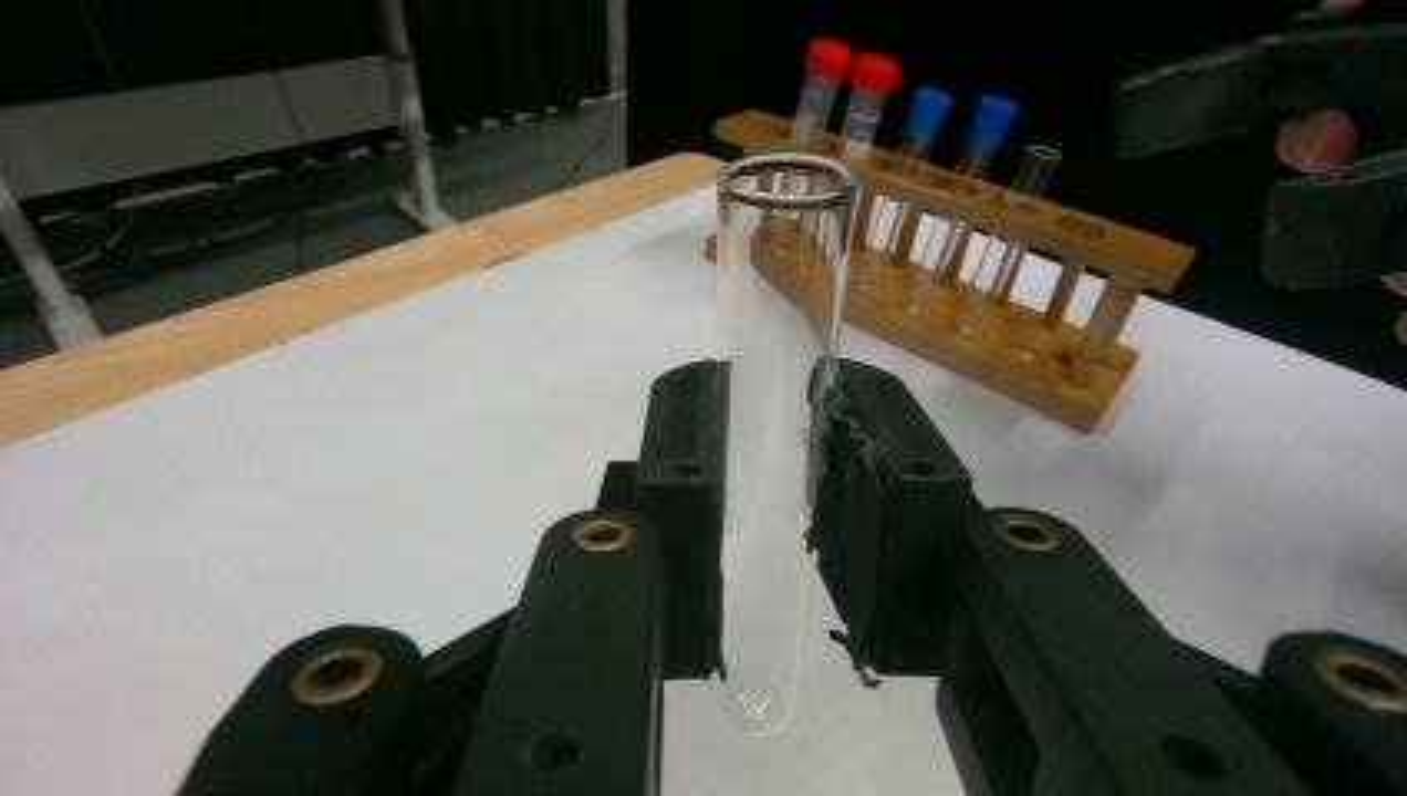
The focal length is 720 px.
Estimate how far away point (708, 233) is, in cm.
47.9
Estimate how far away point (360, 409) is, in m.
0.322
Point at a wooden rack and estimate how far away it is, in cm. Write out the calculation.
Position in the image: (1053, 363)
Opposite edges: (967, 376), (1022, 202)
Size in pixels = √((1022 − 967)² + (376 − 202)²) = 182 px
Physical size ≈ 8.7 cm
Depth = focal length × physical size ÷ size in pixels = 720 × 8.7 ÷ 182 = 34.4 cm
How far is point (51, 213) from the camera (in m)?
1.613
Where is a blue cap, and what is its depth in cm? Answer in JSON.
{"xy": [993, 114], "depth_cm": 32.3}
